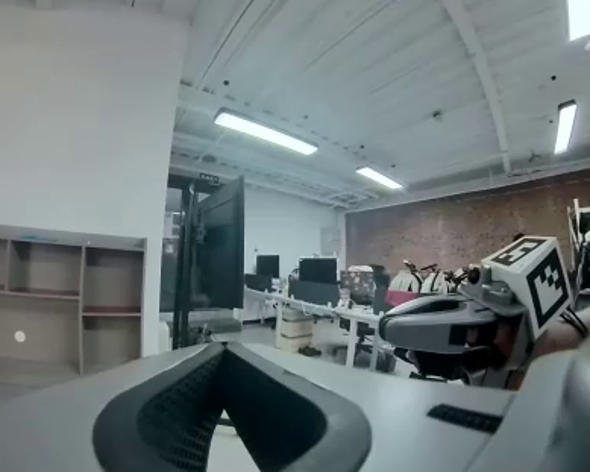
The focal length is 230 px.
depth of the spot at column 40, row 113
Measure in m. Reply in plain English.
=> The distance from the camera to the spot at column 40, row 113 is 0.55 m.
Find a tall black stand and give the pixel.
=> column 203, row 248
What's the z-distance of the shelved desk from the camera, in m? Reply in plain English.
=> The distance between the lens and the shelved desk is 0.47 m.
